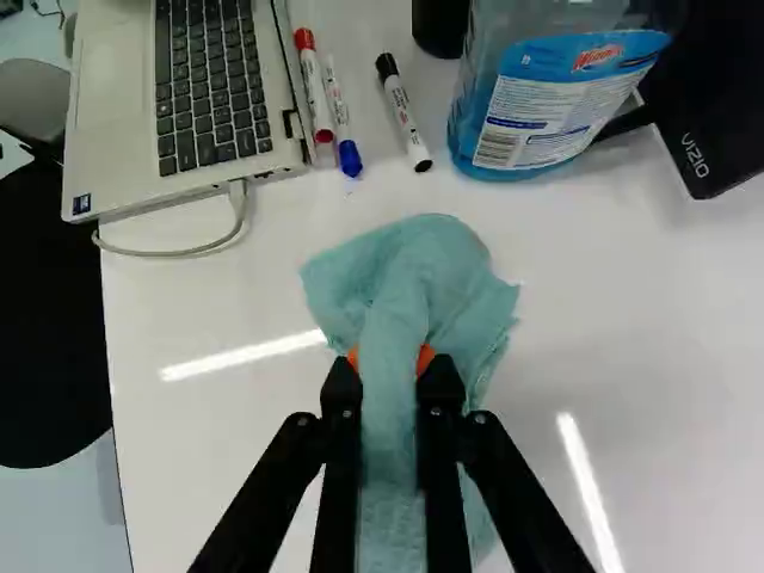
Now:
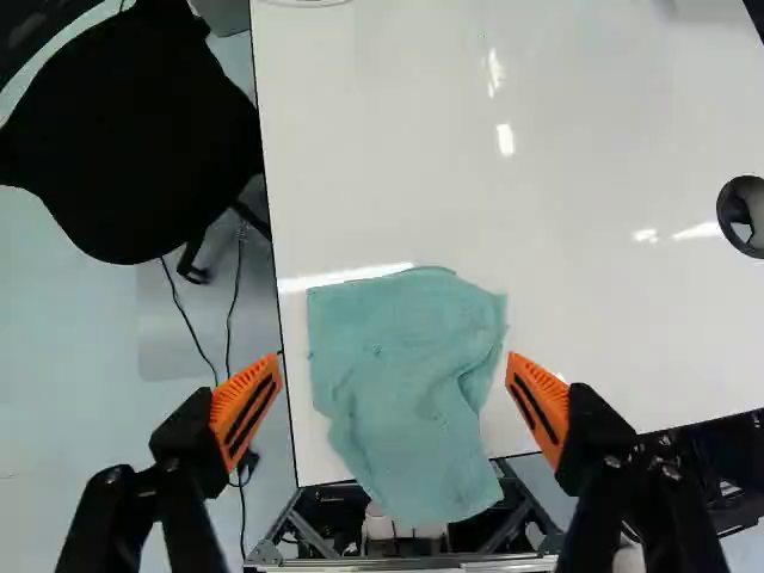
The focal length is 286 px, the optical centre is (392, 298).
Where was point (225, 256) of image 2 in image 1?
hidden
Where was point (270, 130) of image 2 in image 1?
[130, 464]
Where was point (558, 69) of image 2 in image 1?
[526, 333]
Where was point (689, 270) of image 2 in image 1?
out of view
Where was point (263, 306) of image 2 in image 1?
hidden
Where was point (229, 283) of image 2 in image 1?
hidden
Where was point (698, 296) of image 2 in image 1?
out of view
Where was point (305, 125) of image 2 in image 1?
[176, 456]
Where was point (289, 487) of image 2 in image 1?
out of view
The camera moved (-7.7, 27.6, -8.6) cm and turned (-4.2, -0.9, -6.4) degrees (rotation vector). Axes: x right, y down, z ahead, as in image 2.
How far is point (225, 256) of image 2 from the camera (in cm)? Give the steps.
In image 1: hidden, so can't triangulate
Estimated depth ≈ 110.4 cm
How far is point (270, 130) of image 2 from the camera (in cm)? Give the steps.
In image 1: (130, 464)
Lens distortion: small
Corrected for the turn = (130, 464) rotated by (4.2, 0.9, 6.4) degrees = (132, 407)
Disparity in y = 407 − 130 = 277 px
Pixels from centre = 407 − 298 = 109 px
Depth = (focal length × move down − pixels from centre × move ahead) ÷ disparity = (286 × 27.6 − 109 × (-8.6)) ÷ 277 = (7893.6 − (-937.4)) ÷ 277 = 8831 ÷ 277 = 31.9 cm
